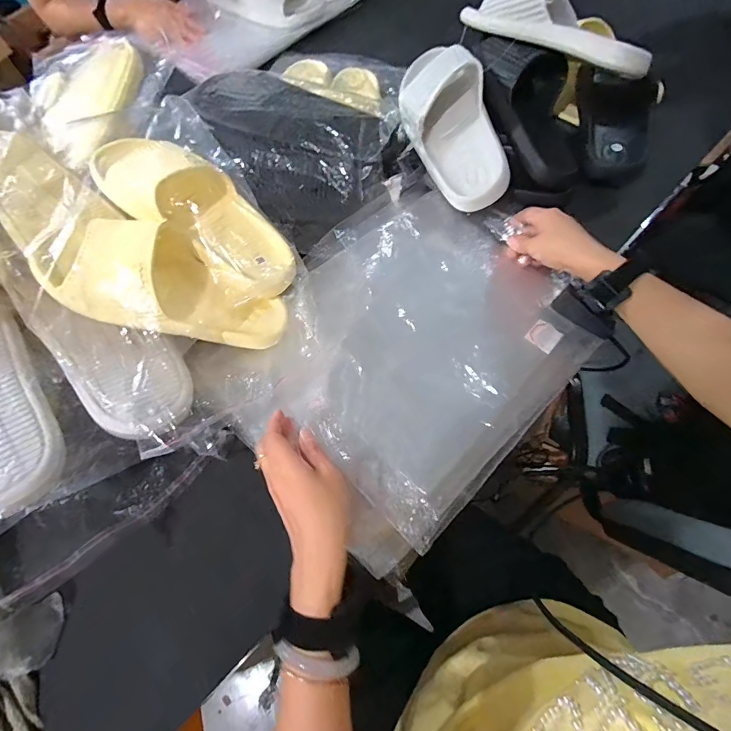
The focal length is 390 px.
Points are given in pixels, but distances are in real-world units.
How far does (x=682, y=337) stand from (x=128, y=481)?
54.7 cm

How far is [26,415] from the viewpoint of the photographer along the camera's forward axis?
0.333 m

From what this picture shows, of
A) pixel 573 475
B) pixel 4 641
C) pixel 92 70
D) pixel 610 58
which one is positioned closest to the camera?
pixel 4 641

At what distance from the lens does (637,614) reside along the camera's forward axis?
3.387ft

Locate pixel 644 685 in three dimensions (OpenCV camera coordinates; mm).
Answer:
(162, 186, 229)

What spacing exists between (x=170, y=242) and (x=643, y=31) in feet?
3.327

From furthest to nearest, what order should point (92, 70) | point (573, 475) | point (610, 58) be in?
point (573, 475), point (92, 70), point (610, 58)

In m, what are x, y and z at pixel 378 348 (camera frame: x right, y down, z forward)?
(0.014, -0.019, 0.445)

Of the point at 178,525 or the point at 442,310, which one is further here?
the point at 442,310

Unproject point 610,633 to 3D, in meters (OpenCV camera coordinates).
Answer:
(0.266, 0.290, 0.427)

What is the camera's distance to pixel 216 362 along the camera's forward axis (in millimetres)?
445

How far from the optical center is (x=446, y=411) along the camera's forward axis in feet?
1.360

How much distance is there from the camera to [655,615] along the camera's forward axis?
1.017m

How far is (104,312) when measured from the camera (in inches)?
14.94

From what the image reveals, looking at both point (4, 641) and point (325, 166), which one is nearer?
point (4, 641)

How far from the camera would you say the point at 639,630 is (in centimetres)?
102.3

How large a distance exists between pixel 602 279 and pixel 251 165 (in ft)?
1.385

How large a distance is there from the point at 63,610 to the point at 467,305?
50.7cm

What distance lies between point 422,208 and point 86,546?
53.2cm

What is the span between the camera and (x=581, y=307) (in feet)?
1.455

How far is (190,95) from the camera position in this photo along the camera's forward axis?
0.527 meters

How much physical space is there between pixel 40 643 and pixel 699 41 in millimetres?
1300

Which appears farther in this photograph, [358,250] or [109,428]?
[358,250]
